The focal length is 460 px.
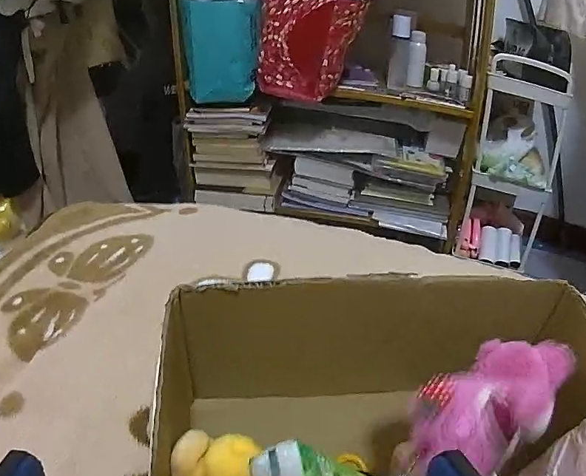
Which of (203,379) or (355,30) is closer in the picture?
(203,379)

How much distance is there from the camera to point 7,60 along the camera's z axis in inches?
31.34

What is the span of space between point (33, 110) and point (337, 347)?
0.959 meters

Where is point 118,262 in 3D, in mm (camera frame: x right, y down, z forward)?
(-179, 22, 447)

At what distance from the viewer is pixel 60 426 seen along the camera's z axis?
0.267m

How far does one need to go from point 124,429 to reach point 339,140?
920 mm

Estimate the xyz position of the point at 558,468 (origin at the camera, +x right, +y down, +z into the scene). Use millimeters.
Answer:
(146, 111, 188)

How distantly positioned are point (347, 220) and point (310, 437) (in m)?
0.895

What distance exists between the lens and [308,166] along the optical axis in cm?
110.9

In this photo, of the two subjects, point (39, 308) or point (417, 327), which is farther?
point (39, 308)

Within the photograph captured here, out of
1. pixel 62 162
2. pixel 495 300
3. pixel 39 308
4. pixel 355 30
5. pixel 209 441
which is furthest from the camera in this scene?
pixel 62 162

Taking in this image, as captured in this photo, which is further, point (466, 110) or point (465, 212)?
point (465, 212)

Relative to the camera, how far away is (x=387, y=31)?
1014 millimetres

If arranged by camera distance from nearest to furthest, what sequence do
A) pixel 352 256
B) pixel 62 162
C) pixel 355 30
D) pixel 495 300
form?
pixel 495 300 < pixel 352 256 < pixel 355 30 < pixel 62 162

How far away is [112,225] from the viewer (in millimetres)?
518

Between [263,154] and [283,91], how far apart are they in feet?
0.624

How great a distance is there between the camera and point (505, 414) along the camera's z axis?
0.172 metres

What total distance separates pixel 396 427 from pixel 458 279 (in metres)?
0.114

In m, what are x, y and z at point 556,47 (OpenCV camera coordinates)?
(0.562, -0.428, 0.796)

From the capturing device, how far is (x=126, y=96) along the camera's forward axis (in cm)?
109.7

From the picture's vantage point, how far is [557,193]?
1233 mm

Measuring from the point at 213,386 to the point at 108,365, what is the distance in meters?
0.099

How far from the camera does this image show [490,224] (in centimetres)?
115.0
